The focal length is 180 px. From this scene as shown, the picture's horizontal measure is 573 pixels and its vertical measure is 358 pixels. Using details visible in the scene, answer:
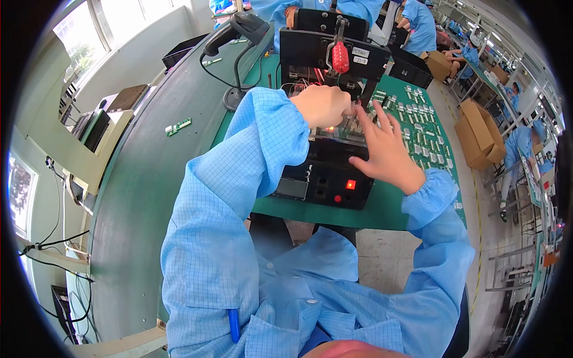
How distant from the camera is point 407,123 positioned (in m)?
0.53

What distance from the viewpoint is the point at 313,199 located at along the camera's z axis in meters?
0.41

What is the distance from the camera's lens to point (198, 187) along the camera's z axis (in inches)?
7.89

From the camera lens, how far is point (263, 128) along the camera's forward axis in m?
0.19

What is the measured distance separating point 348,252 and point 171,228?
0.52m

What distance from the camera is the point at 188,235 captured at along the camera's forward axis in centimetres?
19.0

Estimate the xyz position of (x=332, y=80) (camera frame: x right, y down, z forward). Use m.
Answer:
(0.073, -0.168, 0.284)

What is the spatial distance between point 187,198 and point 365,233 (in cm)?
117.9

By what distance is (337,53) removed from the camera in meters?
0.19

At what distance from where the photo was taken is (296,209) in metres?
0.41

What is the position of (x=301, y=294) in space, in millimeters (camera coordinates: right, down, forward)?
(20, 225, 298)

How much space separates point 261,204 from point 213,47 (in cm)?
41.6

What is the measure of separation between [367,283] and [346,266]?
0.67 m

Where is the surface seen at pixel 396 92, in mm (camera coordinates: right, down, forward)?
(444, -356, 617)

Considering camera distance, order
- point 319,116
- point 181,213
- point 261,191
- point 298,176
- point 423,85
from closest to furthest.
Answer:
point 181,213, point 319,116, point 261,191, point 298,176, point 423,85

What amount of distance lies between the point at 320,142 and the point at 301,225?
82.8 centimetres

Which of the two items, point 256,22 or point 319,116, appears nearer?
point 319,116

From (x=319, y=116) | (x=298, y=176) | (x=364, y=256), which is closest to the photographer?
(x=319, y=116)

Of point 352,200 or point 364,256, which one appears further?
point 364,256

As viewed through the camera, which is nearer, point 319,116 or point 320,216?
point 319,116

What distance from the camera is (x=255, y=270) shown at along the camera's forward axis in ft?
0.78

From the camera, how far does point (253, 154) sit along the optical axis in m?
0.21

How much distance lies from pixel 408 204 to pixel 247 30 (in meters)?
0.46
